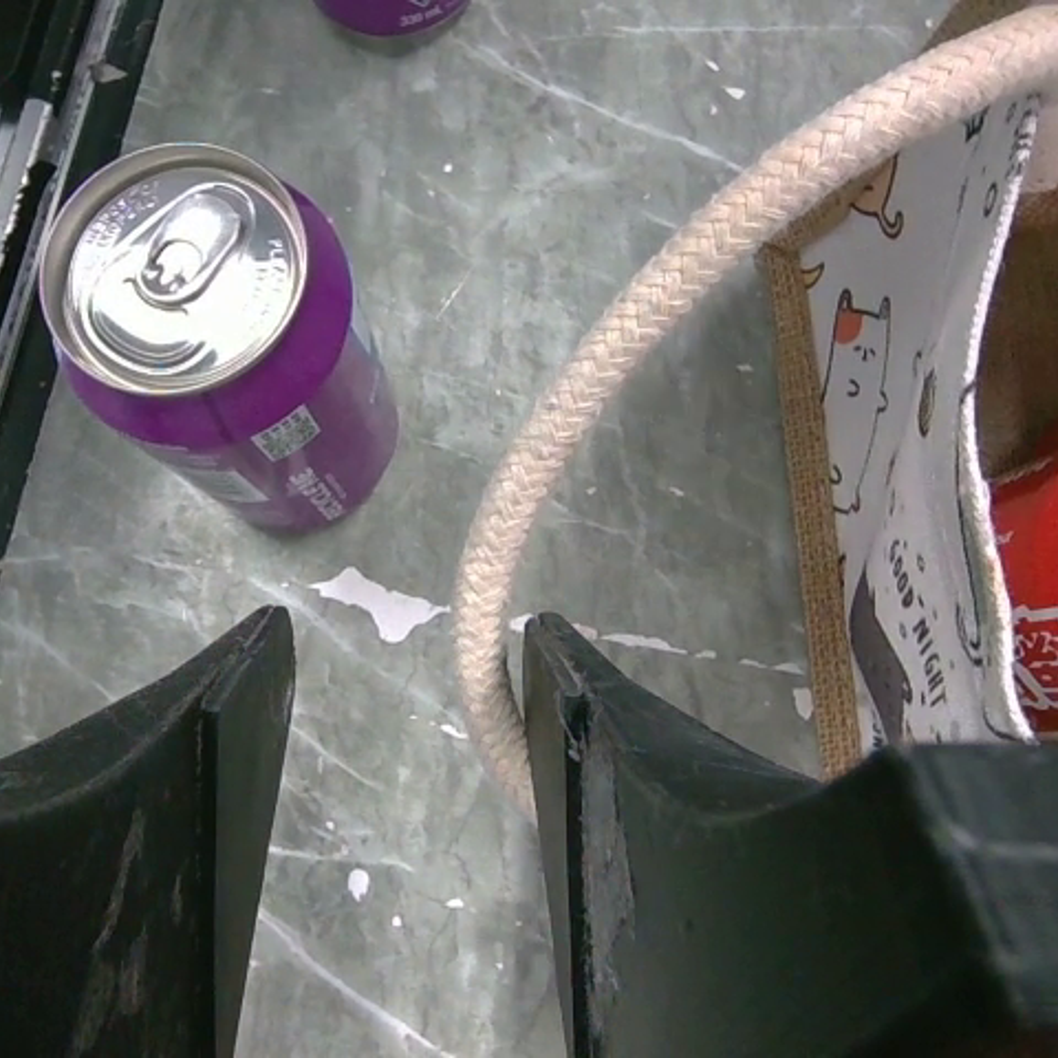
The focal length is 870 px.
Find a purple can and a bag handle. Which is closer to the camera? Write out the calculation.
Purple can: at (199, 307), depth ≈ 16.8 cm
Bag handle: at (1043, 49), depth ≈ 11.4 cm
Compare the depths: 11.4 < 16.8
Answer: bag handle
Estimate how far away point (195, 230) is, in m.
0.171
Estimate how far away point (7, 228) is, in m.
0.303
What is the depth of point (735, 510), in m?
0.267
